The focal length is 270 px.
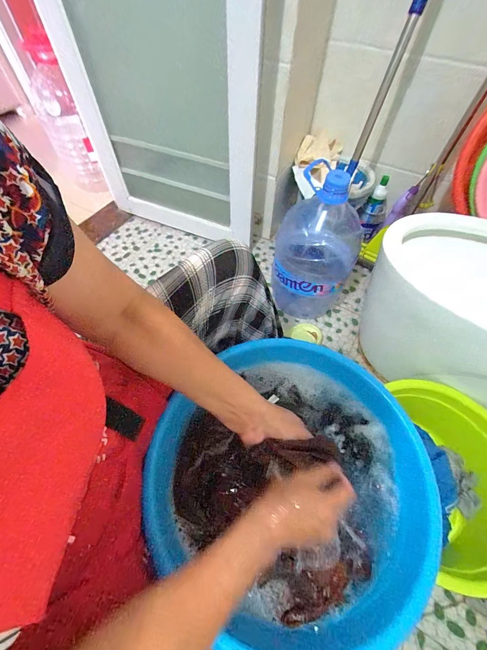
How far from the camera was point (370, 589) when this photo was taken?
382 millimetres

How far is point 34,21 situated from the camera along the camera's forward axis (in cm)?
141.1

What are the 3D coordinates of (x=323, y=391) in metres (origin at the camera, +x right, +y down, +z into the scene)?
(0.156, 0.131, 0.539)

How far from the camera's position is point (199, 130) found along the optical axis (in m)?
0.87

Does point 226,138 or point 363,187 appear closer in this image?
point 226,138

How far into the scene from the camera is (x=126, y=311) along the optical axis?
31.9cm

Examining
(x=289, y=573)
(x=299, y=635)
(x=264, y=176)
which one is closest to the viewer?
(x=299, y=635)

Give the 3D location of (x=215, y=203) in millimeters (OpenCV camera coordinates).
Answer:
(-106, -462, 1045)

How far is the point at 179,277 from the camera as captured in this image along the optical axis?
0.47m

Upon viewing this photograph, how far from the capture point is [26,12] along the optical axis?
1.41 meters

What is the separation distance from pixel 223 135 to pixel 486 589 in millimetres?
1192

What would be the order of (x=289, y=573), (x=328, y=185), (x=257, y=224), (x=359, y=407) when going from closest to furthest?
(x=289, y=573), (x=359, y=407), (x=328, y=185), (x=257, y=224)

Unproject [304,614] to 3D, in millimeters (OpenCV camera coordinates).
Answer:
(83, 391, 371)

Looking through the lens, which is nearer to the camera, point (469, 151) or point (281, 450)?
point (281, 450)

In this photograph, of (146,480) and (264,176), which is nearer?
(146,480)

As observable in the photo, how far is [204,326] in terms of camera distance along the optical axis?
457 millimetres

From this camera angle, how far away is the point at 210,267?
46.5cm

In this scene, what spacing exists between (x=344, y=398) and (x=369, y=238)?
0.89 m

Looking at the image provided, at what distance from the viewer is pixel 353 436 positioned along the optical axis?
488mm

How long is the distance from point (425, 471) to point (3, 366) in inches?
22.17

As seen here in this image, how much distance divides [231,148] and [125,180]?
549mm

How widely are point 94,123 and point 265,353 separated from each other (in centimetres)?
112.7

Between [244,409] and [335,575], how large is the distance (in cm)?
28.3
